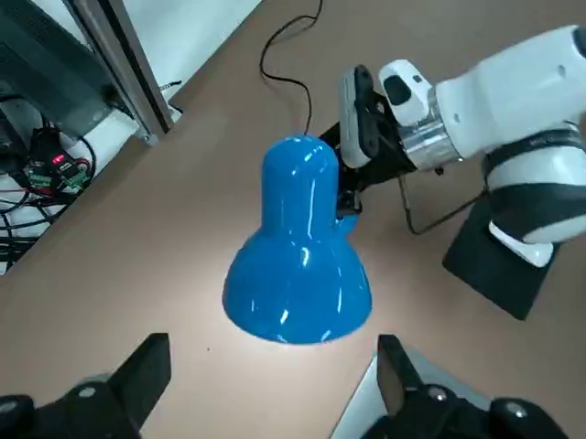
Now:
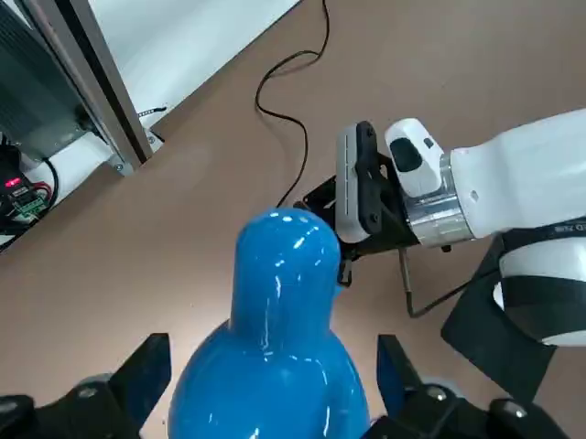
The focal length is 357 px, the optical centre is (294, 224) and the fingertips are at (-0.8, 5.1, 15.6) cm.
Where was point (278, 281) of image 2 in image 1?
[295, 185]
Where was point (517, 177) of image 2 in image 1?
[490, 96]
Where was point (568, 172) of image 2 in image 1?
[533, 87]
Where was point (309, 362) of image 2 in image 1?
[323, 245]
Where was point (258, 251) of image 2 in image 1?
[278, 165]
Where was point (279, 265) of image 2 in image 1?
[295, 173]
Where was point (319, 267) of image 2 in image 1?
[323, 173]
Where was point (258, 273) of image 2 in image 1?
[280, 180]
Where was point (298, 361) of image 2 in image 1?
[314, 245]
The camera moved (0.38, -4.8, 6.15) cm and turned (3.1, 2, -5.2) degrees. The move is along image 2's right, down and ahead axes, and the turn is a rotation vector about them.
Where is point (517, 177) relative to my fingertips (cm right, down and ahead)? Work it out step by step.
Same point in image 1: (490, 96)
Lens distortion: small
Without the rotation = (490, 96) rotated by (-3.1, -2, 5.2) degrees = (481, 136)
Shift in y = 136 - 177 = -41 px
Pixels from centre = 136 - 224 = -88 px
Depth = (focal length * move down - pixels from centre * move ahead) / shift = (357 * (-4.8) - (-88) * 6.15) / (-41) = (-1713.6 - (-541.2)) / (-41) = -1172.4 / (-41) = 28.6 cm
Right of the camera ~ 18.1 cm
Down from the camera ~ -3.8 cm
Offset = (right, down, depth) - fingertips = (18.1, -3.8, 28.6) - (-0.8, 5.1, 15.6) = (18.9, -8.9, 13.0) cm
Is that point where the fingertips would close? no
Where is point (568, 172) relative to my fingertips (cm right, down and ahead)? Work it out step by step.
Same point in image 1: (533, 87)
Lens distortion: small
Without the rotation = (533, 87) rotated by (-3.1, -2, 5.2) degrees = (522, 132)
Shift in x = 522 - 568 = -46 px
Pixels from centre = 522 - 294 = 228 px
Depth = (focal length * move right - pixels from centre * move ahead) / shift = (357 * 0.38 - 228 * 6.15) / (-46) = (135.66 - 1402.2) / (-46) = -1266.54 / (-46) = 27.5 cm
Right of the camera ~ 21.4 cm
Down from the camera ~ -4.1 cm
Offset = (right, down, depth) - fingertips = (21.4, -4.1, 27.5) - (-0.8, 5.1, 15.6) = (22.2, -9.2, 11.9) cm
Is that point where the fingertips would close? no
